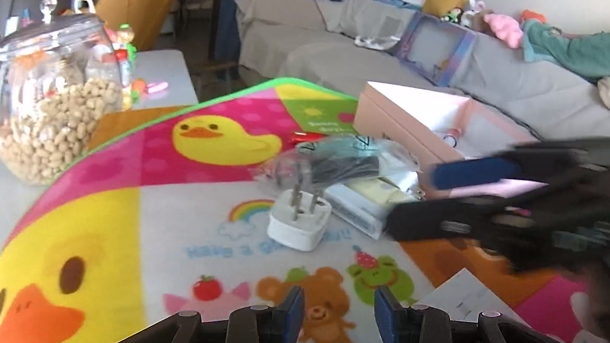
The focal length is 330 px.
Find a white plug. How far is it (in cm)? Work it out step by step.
Position in the image: (299, 216)
Edge pixels: (270, 211), (326, 227)
Apparent span = √((326 − 270)² + (227 − 211)²) = 58 px
Real span ≈ 4.2 cm
Distance = focal length × real span / apparent span = 330 × 4.2 / 58 = 23.9 cm
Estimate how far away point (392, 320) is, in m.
0.104
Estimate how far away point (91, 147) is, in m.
0.298
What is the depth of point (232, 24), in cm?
184.4
